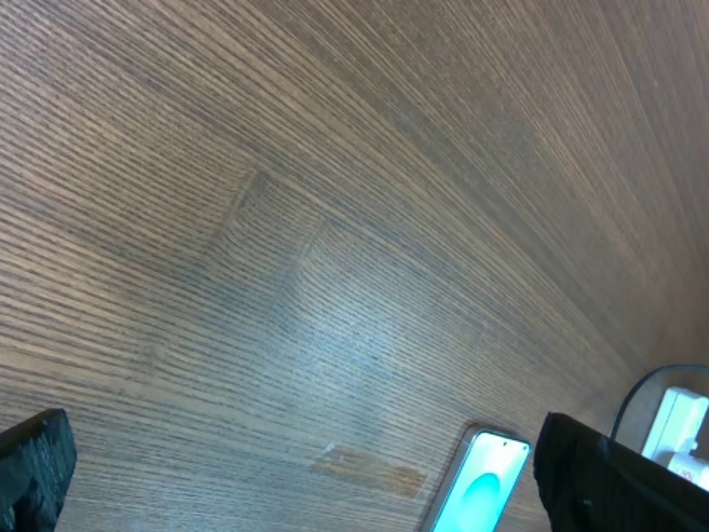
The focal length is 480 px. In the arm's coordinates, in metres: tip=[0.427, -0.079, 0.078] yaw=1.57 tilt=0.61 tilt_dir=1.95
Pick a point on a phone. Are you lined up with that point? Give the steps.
Phone: pixel (480, 479)
Spot straight below the gripper: (168, 308)
Gap right in the image: about 0.183 m
Gap up in the image: about -0.144 m
Image right, in the arm's axes = (cos(yaw), sin(yaw)) = (cos(1.57), sin(1.57)) = (0.001, 1.000)
Image up, in the arm's axes = (-sin(yaw), cos(yaw)) = (-1.000, 0.001)
Move = gap right * image right + gap up * image up = 0.183 * (0.001, 1.000) + (-0.144) * (-1.000, 0.001) = (0.144, 0.183) m
Target = tip + move = (0.427, -0.079) + (0.144, 0.183) = (0.571, 0.104) m
Distance to move = sqrt(0.144^2 + 0.183^2) = 0.233 m
Lined up (within 0.02 m)? 0.233 >= 0.02, so no
